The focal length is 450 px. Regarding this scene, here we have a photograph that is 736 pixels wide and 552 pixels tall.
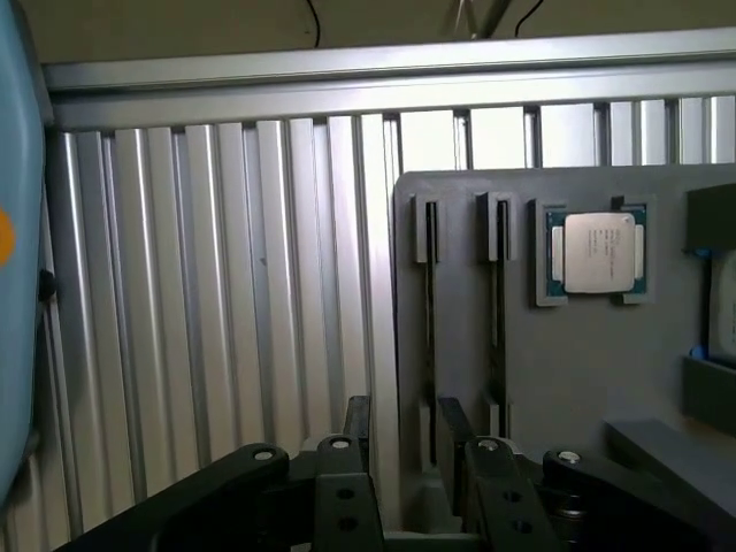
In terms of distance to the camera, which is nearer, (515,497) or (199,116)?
(515,497)

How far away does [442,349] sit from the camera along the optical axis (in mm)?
254

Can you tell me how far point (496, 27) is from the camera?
2.014ft

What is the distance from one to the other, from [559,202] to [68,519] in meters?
0.336

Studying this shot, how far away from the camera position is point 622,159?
0.837 ft

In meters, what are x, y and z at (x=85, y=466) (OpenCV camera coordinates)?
(-0.167, 0.110, 0.266)

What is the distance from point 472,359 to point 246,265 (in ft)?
0.454

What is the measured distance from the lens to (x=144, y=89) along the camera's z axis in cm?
25.4

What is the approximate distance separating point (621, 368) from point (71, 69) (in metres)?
0.352

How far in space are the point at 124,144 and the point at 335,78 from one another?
0.125 metres

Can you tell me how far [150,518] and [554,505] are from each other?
0.262ft

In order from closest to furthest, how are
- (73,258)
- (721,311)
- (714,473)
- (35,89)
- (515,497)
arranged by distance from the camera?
(515,497) → (714,473) → (35,89) → (721,311) → (73,258)

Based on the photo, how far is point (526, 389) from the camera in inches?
10.05

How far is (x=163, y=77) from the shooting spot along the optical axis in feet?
0.822

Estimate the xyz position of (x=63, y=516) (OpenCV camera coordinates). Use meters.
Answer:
(-0.181, 0.141, 0.268)

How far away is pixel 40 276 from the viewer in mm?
234

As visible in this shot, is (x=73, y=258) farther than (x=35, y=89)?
Yes

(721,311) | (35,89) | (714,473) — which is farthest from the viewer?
(721,311)

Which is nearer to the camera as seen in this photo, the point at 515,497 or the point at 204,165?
the point at 515,497

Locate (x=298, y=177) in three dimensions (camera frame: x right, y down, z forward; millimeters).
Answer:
(-39, -59, 256)

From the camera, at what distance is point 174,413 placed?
0.864ft

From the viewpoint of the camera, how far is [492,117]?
25.4 centimetres

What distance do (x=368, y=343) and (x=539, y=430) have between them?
110mm
